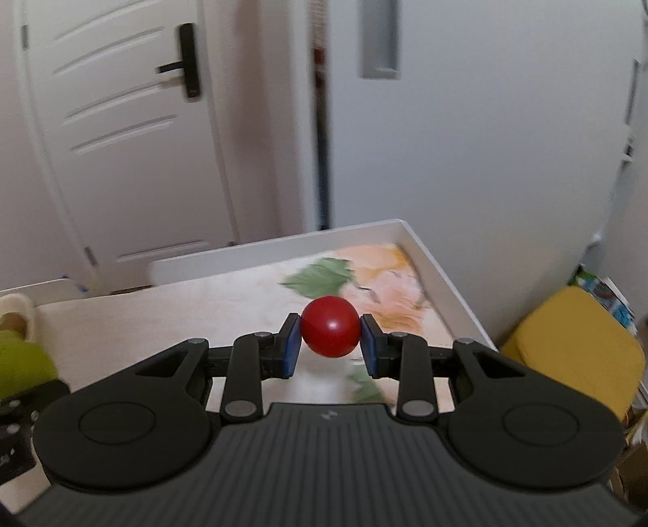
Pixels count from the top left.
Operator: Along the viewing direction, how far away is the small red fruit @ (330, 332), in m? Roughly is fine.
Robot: 0.13 m.
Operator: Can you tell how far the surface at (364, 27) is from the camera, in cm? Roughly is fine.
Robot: 25 cm.
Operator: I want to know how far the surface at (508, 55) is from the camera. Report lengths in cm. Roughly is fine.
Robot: 29 cm.
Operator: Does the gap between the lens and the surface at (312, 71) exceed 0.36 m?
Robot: Nope.
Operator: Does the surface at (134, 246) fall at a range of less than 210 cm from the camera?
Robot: Yep.
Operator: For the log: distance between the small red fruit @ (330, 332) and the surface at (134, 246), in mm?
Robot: 1382 mm.
